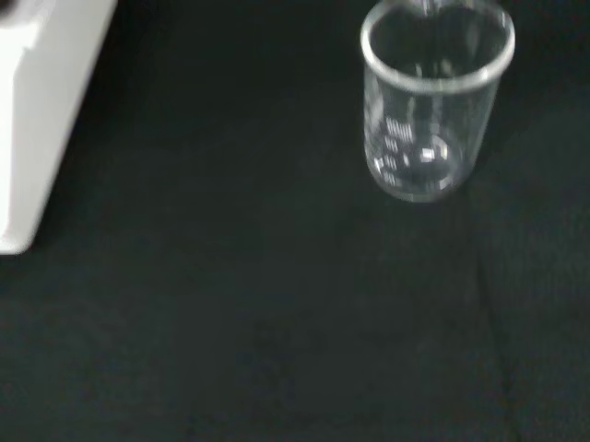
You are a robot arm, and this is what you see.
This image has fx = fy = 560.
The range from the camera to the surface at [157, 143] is 0.293m.
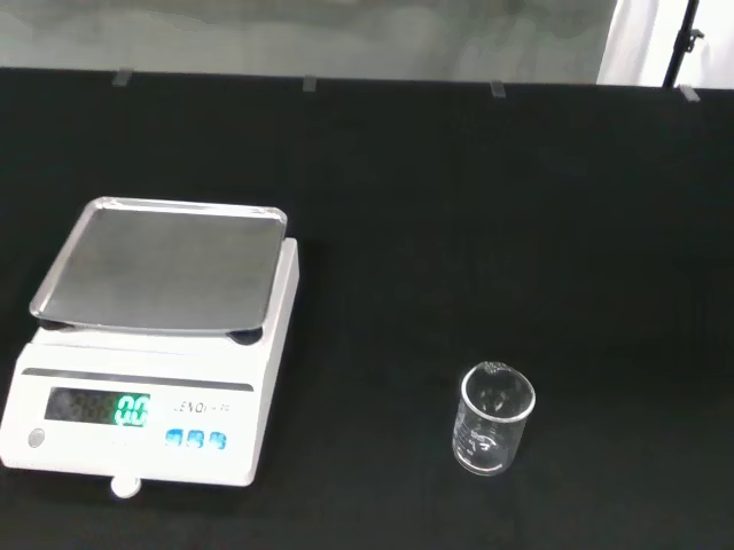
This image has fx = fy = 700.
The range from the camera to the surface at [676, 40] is 1.041m.
